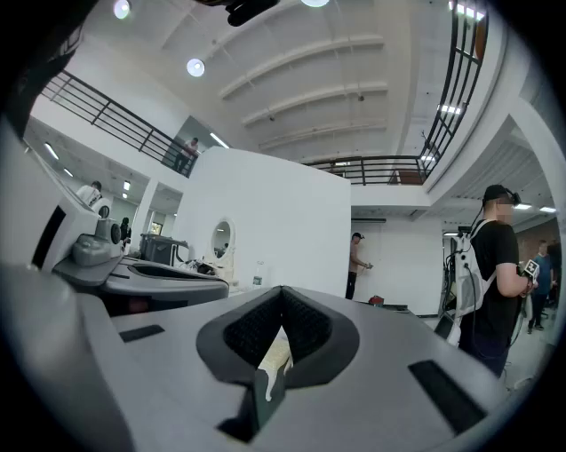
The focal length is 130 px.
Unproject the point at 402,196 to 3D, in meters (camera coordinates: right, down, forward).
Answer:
(2.273, -0.547, 2.024)

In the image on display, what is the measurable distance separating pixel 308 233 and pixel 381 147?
548.5 cm

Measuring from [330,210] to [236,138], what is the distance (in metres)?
5.313

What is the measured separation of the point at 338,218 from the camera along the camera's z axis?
122.9cm

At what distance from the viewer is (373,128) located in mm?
3454

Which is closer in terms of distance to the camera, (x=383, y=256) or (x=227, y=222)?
(x=227, y=222)

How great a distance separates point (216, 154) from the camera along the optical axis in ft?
9.314

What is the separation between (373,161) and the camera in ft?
8.799

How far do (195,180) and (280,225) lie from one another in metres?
2.860

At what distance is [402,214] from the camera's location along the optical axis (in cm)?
264.4

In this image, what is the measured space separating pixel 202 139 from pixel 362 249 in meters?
6.298

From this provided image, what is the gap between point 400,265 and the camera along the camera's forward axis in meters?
2.619

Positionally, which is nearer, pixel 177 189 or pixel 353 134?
pixel 177 189

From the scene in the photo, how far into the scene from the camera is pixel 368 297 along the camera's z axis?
109.33 inches

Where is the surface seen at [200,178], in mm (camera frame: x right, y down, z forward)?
(-1997, -1130, 2870)

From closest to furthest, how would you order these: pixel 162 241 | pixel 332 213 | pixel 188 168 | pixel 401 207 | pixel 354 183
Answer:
pixel 332 213
pixel 162 241
pixel 401 207
pixel 354 183
pixel 188 168

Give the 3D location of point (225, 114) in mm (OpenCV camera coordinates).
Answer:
(-2155, -4110, 3926)

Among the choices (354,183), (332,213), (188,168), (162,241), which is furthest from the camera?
(188,168)

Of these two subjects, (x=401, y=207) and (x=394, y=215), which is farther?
(x=394, y=215)

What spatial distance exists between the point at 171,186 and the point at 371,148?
699.4 cm

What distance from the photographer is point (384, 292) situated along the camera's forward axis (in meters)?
2.633

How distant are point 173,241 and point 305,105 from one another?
16.704 ft

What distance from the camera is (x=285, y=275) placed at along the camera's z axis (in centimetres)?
132.8
